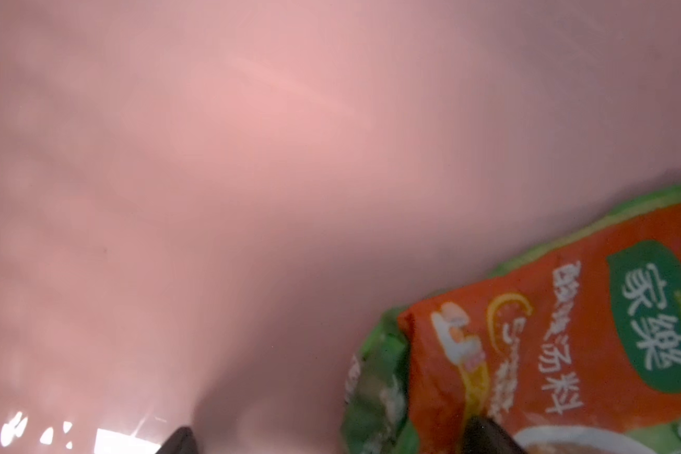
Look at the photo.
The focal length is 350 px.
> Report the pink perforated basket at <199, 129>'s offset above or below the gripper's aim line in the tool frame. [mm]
up 70
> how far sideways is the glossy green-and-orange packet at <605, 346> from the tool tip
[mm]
right 77
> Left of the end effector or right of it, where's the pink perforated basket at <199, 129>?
left
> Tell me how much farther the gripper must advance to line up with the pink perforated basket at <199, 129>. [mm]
27
